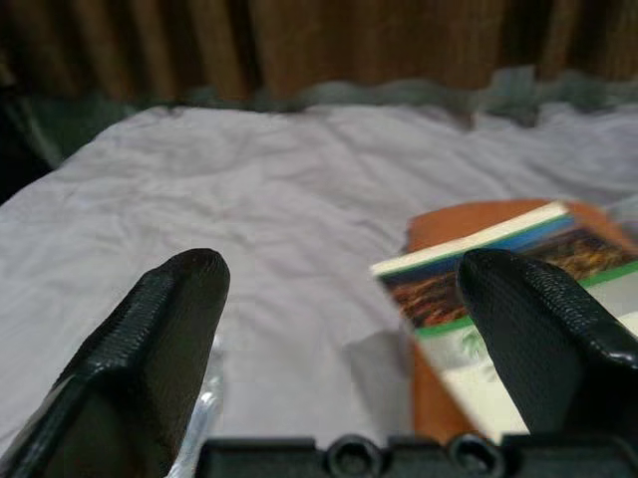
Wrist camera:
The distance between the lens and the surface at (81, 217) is 66 centimetres.
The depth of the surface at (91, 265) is 56 centimetres.
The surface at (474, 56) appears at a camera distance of 74 centimetres.
